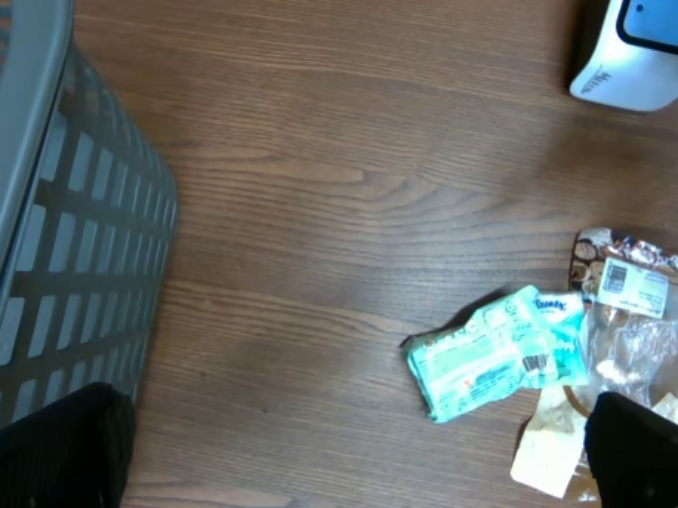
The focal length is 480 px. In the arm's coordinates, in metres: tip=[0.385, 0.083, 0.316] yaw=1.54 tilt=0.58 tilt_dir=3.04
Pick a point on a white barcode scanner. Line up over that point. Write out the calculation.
White barcode scanner: pixel (652, 18)
Where the gripper would land: (336, 326)
Gap right in the picture ~ 0.244 m
Gap up in the picture ~ 0.245 m
Picture right, in the arm's axes = (cos(yaw), sin(yaw)) = (cos(1.54), sin(1.54)) = (0.031, 1.000)
Picture up, in the arm's axes = (-sin(yaw), cos(yaw)) = (-1.000, 0.031)
Move = gap right * picture right + gap up * picture up = 0.244 * (0.031, 1.000) + 0.245 * (-1.000, 0.031) = (-0.237, 0.252) m
New position = tip + move = (0.385, 0.083) + (-0.237, 0.252) = (0.148, 0.335) m
Distance to move = sqrt((-0.237)**2 + 0.252**2) = 0.346 m
Already lined up (within 0.02 m)? 0.346 >= 0.02, so no
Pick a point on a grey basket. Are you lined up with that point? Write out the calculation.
Grey basket: pixel (30, 188)
Where the gripper would land: (336, 326)
Gap right in the picture ~ -0.103 m
Gap up in the picture ~ 0.057 m
Picture right, in the arm's axes = (cos(yaw), sin(yaw)) = (cos(1.54), sin(1.54)) = (0.031, 1.000)
Picture up, in the arm's axes = (-sin(yaw), cos(yaw)) = (-1.000, 0.031)
Move = gap right * picture right + gap up * picture up = -0.103 * (0.031, 1.000) + 0.057 * (-1.000, 0.031) = (-0.060, -0.101) m
New position = tip + move = (0.385, 0.083) + (-0.060, -0.101) = (0.325, -0.018) m
Distance to move = sqrt((-0.060)**2 + (-0.101)**2) = 0.117 m
Lined up (within 0.02 m)? 0.117 >= 0.02, so no
